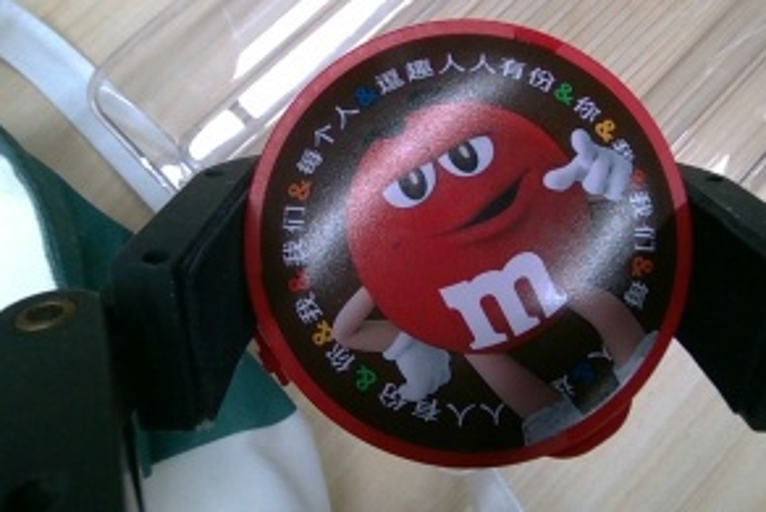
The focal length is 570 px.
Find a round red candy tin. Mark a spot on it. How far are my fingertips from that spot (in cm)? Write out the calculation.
Where the fingertips would meet: at (468, 235), depth: about 11.4 cm
Round red candy tin: at (468, 219), depth: about 7.4 cm
Forward = object depth - fingertip depth = 7.4 - 11.4 = -4.0 cm
Right of the fingertips: about -0.3 cm
Down from the fingertips: about -0.5 cm
Distance = sqrt(forward^2 + right^2 + down^2) = sqrt((-4.0)^2 + (-0.3)^2 + (-0.5)^2) = 4.0 cm
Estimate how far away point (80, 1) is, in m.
0.244
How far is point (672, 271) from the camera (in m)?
0.076
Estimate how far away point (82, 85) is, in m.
0.237
